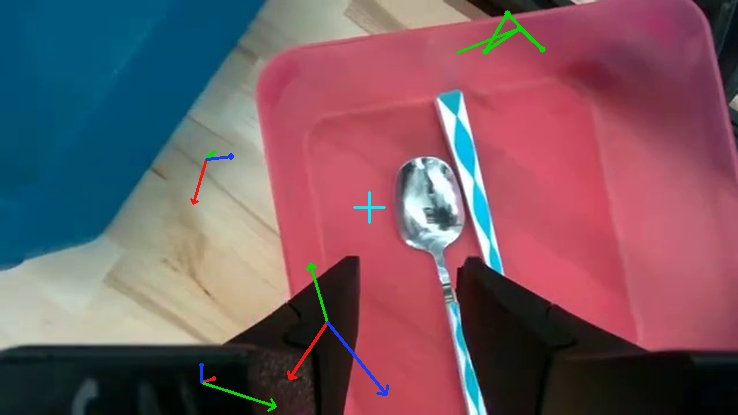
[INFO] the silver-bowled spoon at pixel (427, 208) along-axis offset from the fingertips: 8.4cm
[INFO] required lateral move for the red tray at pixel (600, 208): right
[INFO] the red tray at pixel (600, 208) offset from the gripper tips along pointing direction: 10.1cm
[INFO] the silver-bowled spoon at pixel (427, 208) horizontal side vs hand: right
